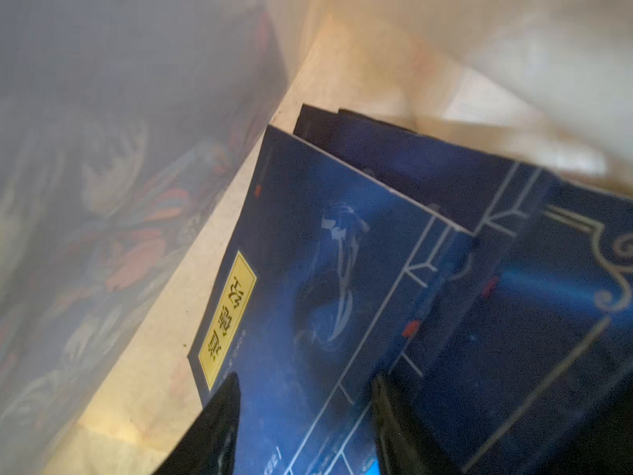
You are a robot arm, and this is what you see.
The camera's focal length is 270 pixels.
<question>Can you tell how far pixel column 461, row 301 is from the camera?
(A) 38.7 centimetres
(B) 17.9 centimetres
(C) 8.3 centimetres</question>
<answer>C</answer>
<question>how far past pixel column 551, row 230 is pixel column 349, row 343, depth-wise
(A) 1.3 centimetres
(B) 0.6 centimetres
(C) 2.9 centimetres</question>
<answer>C</answer>
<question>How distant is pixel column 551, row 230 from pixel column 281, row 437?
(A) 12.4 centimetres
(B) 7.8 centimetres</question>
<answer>A</answer>
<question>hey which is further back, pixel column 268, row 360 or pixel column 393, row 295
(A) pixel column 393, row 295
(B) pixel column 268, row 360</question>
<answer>B</answer>
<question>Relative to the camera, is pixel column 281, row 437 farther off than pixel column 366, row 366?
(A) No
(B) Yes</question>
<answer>B</answer>
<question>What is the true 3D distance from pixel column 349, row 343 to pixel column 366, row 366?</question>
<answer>1.0 centimetres</answer>
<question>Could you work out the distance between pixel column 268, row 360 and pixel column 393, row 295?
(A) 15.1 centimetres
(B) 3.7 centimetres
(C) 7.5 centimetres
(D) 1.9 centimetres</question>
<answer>C</answer>
